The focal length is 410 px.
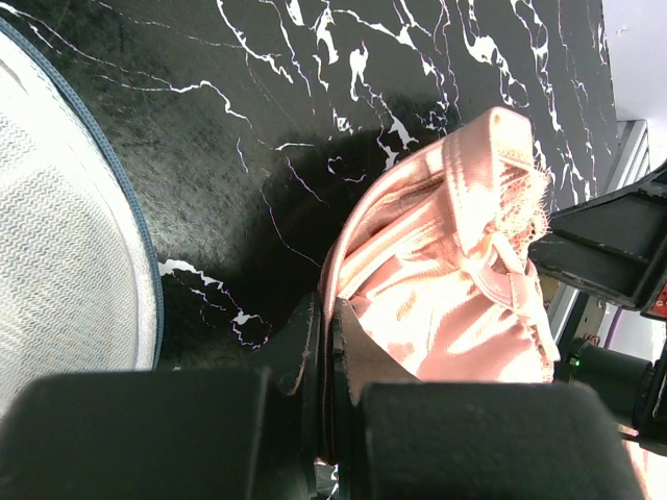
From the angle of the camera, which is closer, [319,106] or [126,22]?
[126,22]

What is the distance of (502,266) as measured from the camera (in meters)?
0.18

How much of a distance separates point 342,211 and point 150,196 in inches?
3.15

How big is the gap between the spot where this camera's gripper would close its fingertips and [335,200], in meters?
0.05

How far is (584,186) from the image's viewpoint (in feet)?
1.23

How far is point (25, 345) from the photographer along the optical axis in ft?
0.35

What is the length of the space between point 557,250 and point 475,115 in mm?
91

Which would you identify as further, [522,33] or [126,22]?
[522,33]

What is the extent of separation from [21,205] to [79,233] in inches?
0.54

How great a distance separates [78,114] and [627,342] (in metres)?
0.66

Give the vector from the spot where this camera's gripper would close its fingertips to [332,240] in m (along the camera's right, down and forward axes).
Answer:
(0.001, -0.025, 0.026)

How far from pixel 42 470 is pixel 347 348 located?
7.0 cm

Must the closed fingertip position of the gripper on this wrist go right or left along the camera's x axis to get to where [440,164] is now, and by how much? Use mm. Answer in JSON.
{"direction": "right", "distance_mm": 39}

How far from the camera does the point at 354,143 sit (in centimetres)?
17.5

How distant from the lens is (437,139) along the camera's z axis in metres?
0.21

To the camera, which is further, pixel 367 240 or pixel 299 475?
pixel 367 240

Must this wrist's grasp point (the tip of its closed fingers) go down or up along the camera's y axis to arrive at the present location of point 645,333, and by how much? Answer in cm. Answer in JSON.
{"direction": "down", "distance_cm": 9.1}

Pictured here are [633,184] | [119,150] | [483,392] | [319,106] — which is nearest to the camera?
[483,392]

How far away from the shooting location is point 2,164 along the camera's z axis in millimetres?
92

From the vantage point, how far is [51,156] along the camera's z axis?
96 millimetres

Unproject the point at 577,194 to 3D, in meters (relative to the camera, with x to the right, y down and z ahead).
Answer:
(0.220, -0.054, 0.365)

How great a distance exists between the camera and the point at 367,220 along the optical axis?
0.15 metres

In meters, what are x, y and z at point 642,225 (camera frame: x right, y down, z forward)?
(0.162, -0.015, 0.211)

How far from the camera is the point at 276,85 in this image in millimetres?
146

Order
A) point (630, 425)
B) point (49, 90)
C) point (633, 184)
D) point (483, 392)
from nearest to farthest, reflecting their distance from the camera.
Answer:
1. point (483, 392)
2. point (49, 90)
3. point (633, 184)
4. point (630, 425)

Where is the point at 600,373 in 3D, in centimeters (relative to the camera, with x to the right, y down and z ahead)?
(23.7, 10.7, 35.8)

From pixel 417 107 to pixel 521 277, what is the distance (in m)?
0.10
